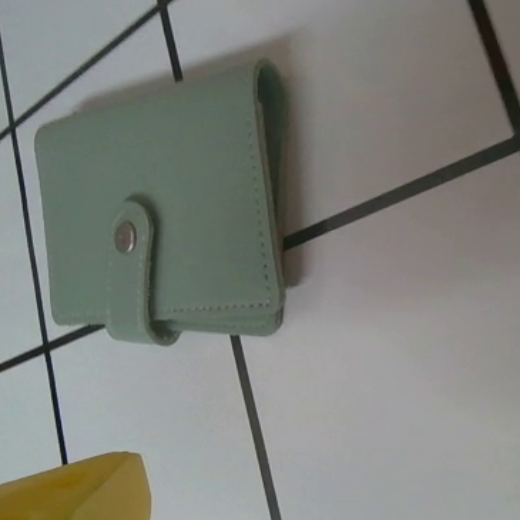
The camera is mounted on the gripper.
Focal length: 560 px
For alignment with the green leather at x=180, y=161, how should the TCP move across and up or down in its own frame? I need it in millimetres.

left by 51 and up by 25

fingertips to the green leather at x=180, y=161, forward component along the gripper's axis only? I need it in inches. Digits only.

4.0

